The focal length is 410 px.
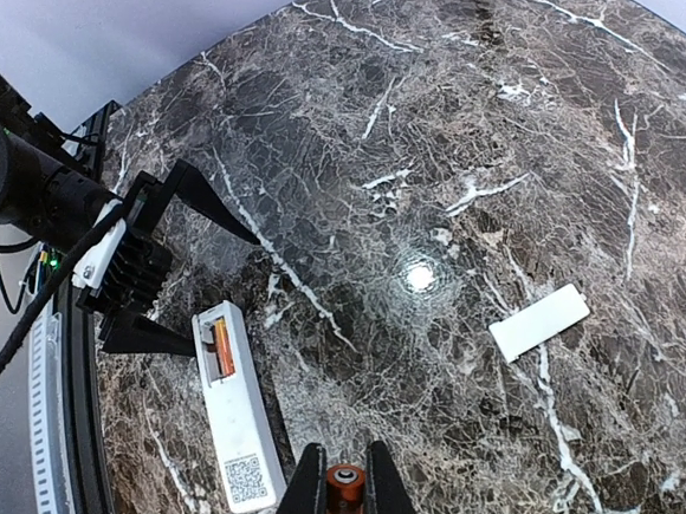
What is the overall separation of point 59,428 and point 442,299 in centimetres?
37.5

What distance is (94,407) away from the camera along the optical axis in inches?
12.16

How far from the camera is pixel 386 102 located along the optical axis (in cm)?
36.0

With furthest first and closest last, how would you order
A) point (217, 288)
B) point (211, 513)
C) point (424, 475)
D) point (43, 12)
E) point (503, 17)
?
point (43, 12), point (503, 17), point (217, 288), point (211, 513), point (424, 475)

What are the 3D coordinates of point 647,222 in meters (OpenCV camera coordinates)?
(0.212, -0.024, 0.228)

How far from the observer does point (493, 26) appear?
14.54 inches

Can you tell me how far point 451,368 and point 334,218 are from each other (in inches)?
5.76

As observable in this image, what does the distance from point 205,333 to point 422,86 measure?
288mm

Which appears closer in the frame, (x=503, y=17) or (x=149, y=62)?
(x=503, y=17)

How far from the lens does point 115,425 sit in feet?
0.959

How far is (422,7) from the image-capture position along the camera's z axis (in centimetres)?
42.5

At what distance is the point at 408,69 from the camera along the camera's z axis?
1.229ft

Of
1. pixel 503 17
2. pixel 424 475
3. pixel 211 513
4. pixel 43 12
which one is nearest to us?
pixel 424 475

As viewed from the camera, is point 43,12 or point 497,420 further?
point 43,12

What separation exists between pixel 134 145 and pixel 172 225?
19.6 centimetres

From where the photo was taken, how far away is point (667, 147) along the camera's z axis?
9.60 inches

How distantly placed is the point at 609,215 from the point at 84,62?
75.3cm

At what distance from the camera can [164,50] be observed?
0.570m

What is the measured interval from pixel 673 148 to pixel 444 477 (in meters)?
0.299

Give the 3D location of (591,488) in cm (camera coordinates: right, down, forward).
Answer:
(13.9, 13.0, 17.2)

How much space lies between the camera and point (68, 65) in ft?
1.736

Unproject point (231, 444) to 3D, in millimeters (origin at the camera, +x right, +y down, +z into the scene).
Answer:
(-71, 120, 233)

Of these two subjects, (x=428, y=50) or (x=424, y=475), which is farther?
(x=428, y=50)
